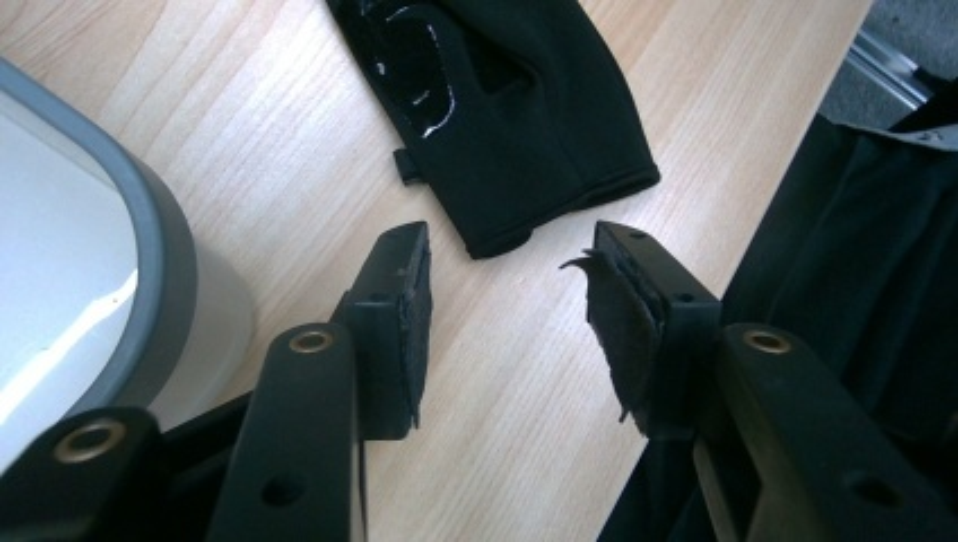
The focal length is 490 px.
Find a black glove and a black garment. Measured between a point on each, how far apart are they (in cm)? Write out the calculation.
Black glove: pixel (493, 75), depth ≈ 18.5 cm
Black garment: pixel (846, 276), depth ≈ 22.1 cm
Difference across the image ≈ 17.8 cm
Depth difference = 22.1 − 18.5 = 3.6 cm
Straight-line distance = √(difference across the image² + depth difference²) = √(17.8² + 3.6²) = 18.2 cm
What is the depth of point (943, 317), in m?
0.205
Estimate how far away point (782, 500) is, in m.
0.054
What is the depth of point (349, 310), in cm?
7.9
